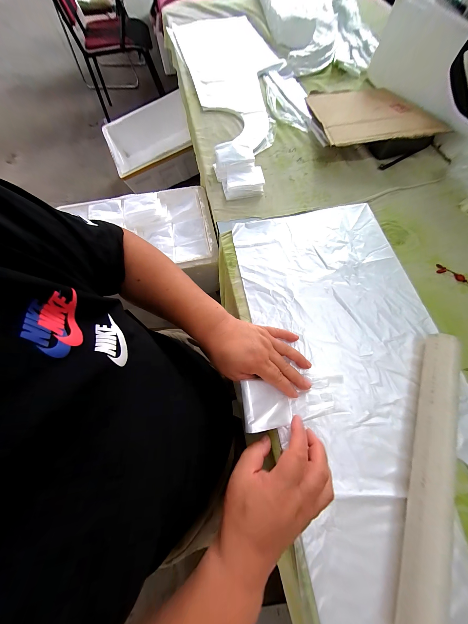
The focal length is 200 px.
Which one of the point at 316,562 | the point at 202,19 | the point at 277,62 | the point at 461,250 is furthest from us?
the point at 202,19

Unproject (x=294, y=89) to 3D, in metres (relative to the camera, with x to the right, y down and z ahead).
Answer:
(0.187, -0.687, 0.612)

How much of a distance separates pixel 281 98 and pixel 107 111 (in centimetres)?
186.7

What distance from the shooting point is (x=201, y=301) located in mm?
296

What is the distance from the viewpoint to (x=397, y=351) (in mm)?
330

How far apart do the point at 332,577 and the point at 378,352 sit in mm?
292

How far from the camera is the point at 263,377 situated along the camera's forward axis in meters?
0.286

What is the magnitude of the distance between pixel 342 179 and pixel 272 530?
0.630 meters

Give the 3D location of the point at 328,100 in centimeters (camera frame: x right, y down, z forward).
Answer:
(26.8, -60.1, 56.4)

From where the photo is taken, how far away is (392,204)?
17.08 inches

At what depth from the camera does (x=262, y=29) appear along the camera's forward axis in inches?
24.90

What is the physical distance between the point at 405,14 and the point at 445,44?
0.119m

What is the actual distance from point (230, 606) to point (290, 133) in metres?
0.837

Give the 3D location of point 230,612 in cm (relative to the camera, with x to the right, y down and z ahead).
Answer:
(-0.3, 25.6, 16.9)

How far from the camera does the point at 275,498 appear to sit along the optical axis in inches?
8.00

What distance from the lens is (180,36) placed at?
2.734ft

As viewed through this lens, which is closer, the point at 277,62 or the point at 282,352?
the point at 282,352

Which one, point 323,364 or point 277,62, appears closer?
point 323,364

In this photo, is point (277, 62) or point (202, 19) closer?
point (277, 62)

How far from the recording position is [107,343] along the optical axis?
6.88 inches

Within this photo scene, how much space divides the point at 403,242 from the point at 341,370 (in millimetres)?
304

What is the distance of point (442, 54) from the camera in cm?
49.1

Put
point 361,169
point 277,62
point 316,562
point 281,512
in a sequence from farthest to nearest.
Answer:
point 277,62 → point 361,169 → point 316,562 → point 281,512
